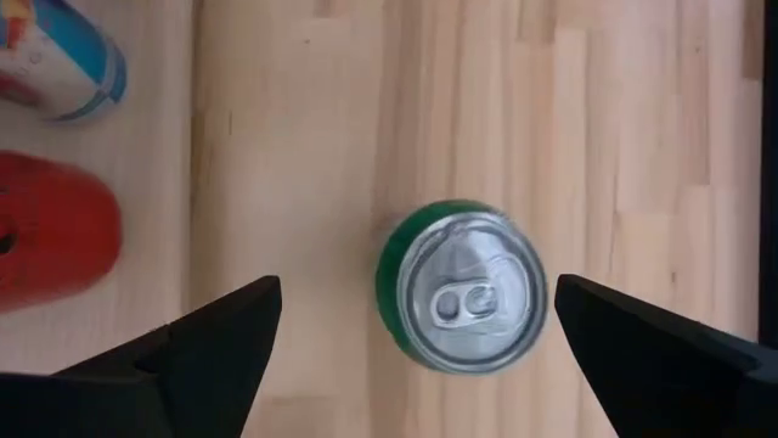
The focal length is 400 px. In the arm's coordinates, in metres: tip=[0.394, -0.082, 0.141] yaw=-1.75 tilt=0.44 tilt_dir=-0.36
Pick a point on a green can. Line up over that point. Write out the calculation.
Green can: at (460, 279)
Going straight down, the gripper lands at: (413, 282)
Error right in the image ≈ 0.016 m
Error up in the image ≈ 0.001 m
Image right, in the arm's axes = (cos(yaw), sin(yaw)) = (cos(-1.75), sin(-1.75)) = (-0.178, -0.984)
Image up, in the arm's axes = (-sin(yaw), cos(yaw)) = (0.984, -0.178)
Move = error right × image right + error up × image up = 0.016 × (-0.178, -0.984) + 0.001 × (0.984, -0.178) = (-0.002, -0.016) m
New position = tip + move = (0.394, -0.082) + (-0.002, -0.016) = (0.392, -0.098) m
Distance to move = √((-0.002)² + (-0.016)²) = 0.016 m
Already lined up (within 0.02 m)? 0.016 < 0.02, so yes
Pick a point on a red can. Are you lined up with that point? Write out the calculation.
Red can: at (61, 218)
Going straight down, the gripper lands at: (413, 282)
Error right in the image ≈ -0.133 m
Error up in the image ≈ 0.022 m
Image right, in the arm's axes = (cos(yaw), sin(yaw)) = (cos(-1.75), sin(-1.75)) = (-0.178, -0.984)
Image up, in the arm's axes = (-sin(yaw), cos(yaw)) = (0.984, -0.178)
Move = error right × image right + error up × image up = -0.133 × (-0.178, -0.984) + 0.022 × (0.984, -0.178) = (0.045, 0.127) m
New position = tip + move = (0.394, -0.082) + (0.045, 0.127) = (0.439, 0.045) m
Distance to move = √(0.045² + 0.127²) = 0.135 m
Lined up (within 0.02 m)? 0.135 ≥ 0.02, so no
